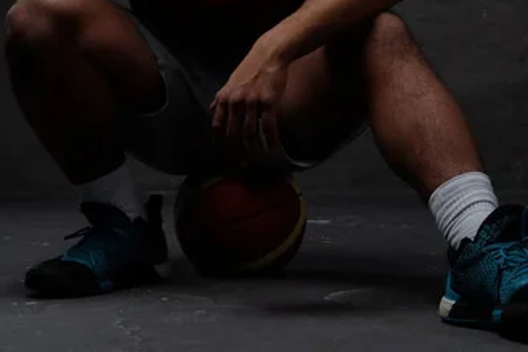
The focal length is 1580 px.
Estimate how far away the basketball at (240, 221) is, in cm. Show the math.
Endpoints: (174, 227), (306, 227)
Actual size ≈ 24.6 cm
Apparent size = 306 - 174 = 132 px
Distance from the camera = focal length * actual size / apparent size = 1580 * 24.6 / 132 = 294.5 cm
